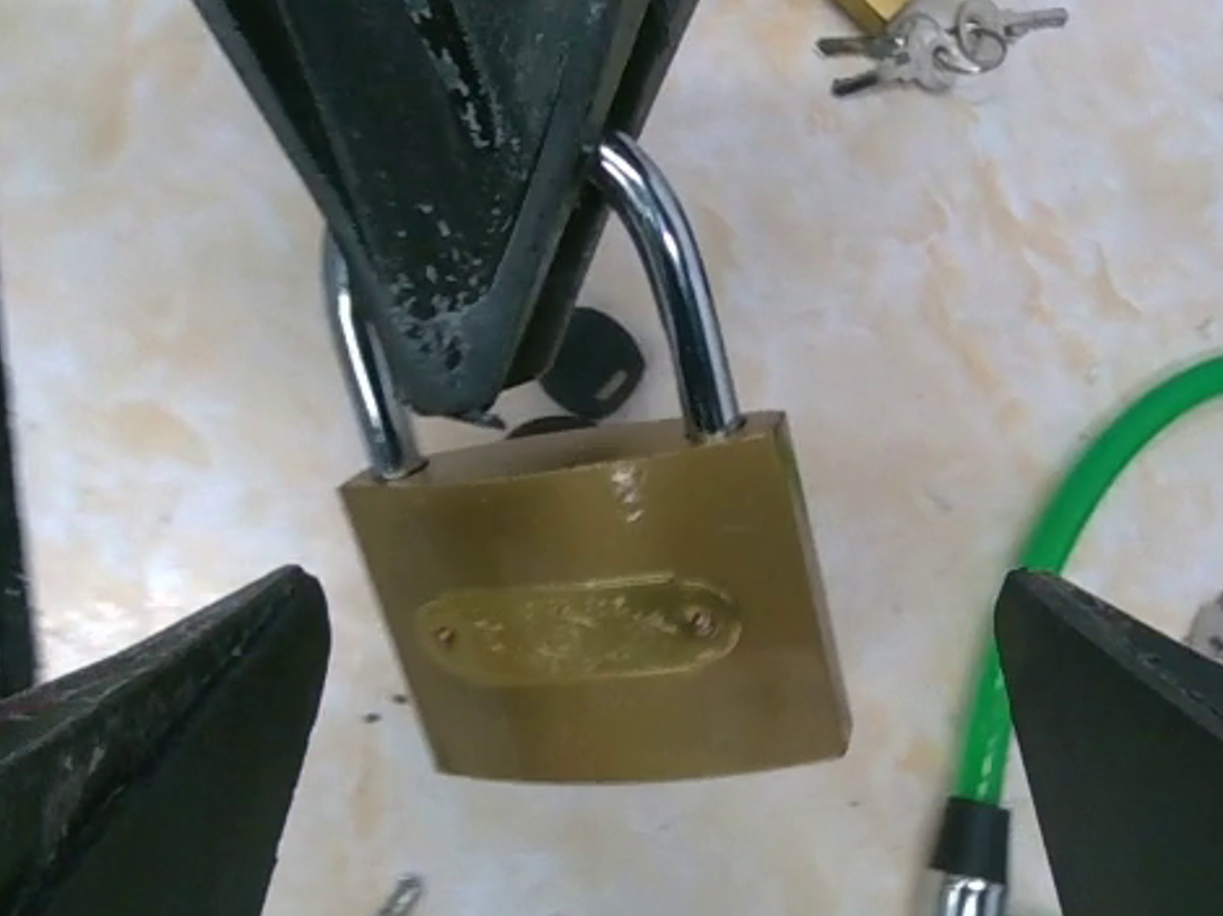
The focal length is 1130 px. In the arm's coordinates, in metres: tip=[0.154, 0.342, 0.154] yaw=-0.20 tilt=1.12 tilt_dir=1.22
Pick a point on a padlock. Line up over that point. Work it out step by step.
Padlock: pixel (589, 558)
Where the gripper would land: (670, 592)
Offset right in the picture ~ -0.010 m
Offset up in the picture ~ 0.004 m
Picture right, in the arm's axes = (cos(yaw), sin(yaw)) = (cos(-0.20), sin(-0.20)) = (0.980, -0.199)
Picture up, in the arm's axes = (-sin(yaw), cos(yaw)) = (0.199, 0.980)
Move = offset right * picture right + offset up * picture up = -0.010 * (0.980, -0.199) + 0.004 * (0.199, 0.980) = (-0.009, 0.006) m
New position = tip + move = (0.154, 0.342) + (-0.009, 0.006) = (0.145, 0.348) m
Distance to move = sqrt((-0.009)**2 + 0.006**2) = 0.011 m
Lined up to begin with (within 0.02 m)? 0.011 < 0.02, so yes
